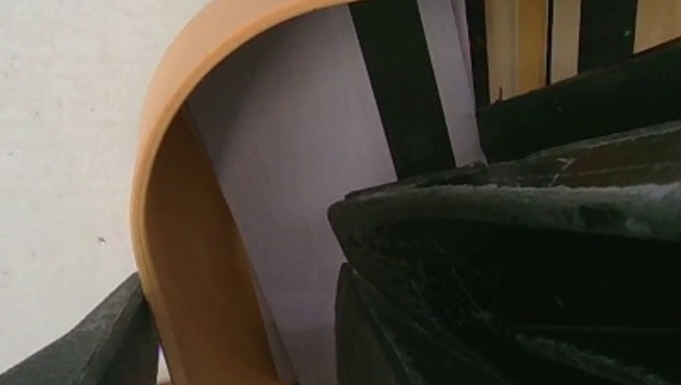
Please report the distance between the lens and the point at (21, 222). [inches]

Somewhere near 6.1 in.

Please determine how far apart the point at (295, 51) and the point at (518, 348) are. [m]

About 0.074 m apart.

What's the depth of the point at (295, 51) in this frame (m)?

0.148 m.

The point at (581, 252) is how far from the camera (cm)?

It's roughly 8.8 cm from the lens.

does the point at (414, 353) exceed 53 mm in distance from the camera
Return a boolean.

True

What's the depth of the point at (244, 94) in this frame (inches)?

Somewhere near 5.9 in.

